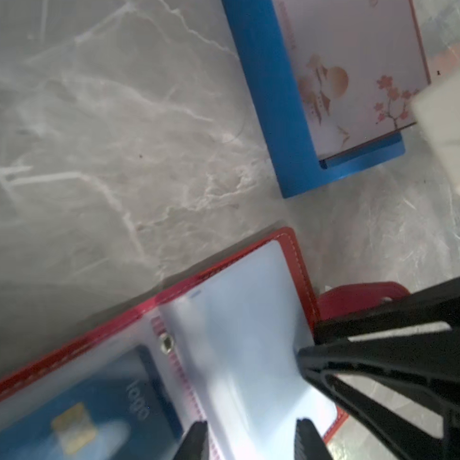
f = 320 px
L/R of the pale card located at (354, 54) w.r.t. gripper: right
forward reach from the jaw tips to the blue stand located at (261, 83): 0.110 m
planar fingertip move to the blue stand located at (261, 83): right: 0.005 m, up: 0.089 m
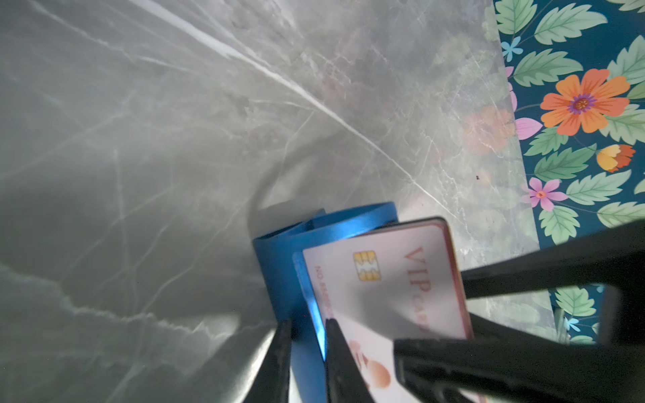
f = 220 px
L/R of the blue stand located at (279, 265) w.r.t. gripper: left
forward reach from the jaw tips to the blue stand located at (279, 265): 0.012 m
